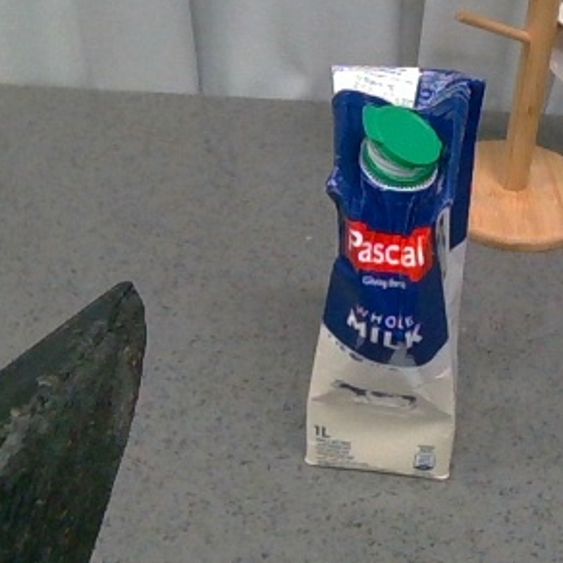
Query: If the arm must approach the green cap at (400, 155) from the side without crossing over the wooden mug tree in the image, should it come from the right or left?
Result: left
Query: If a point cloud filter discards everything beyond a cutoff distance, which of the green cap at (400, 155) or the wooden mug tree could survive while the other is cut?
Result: the green cap
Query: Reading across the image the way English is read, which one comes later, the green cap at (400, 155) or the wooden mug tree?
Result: the wooden mug tree
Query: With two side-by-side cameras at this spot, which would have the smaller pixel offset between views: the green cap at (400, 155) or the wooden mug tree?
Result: the wooden mug tree
